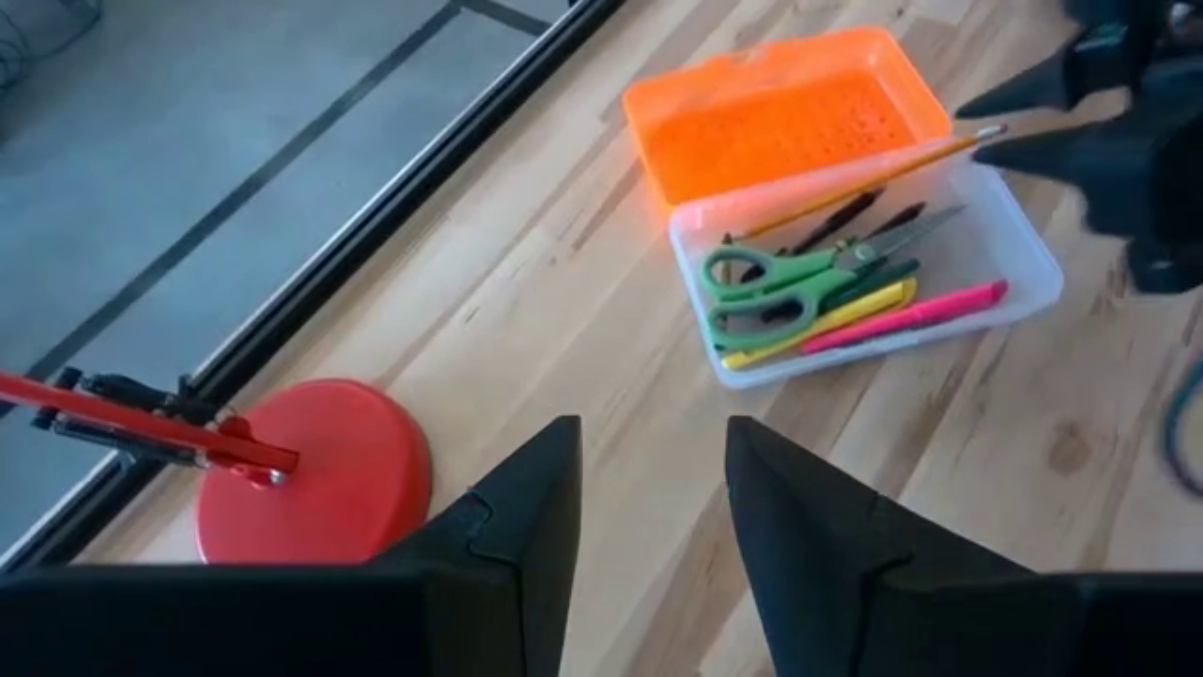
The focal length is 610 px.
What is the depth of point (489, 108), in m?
0.53
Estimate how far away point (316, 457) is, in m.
0.38
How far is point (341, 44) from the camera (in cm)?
206.9
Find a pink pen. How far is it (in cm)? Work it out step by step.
Position in the image: (967, 301)
Endpoints: (803, 353), (1005, 289)
Apparent span = √((1005 − 803)² + (353 − 289)²) = 212 px
Real span ≈ 13.5 cm
Depth = focal length × real span / apparent span = 610 × 13.5 / 212 = 38.8 cm
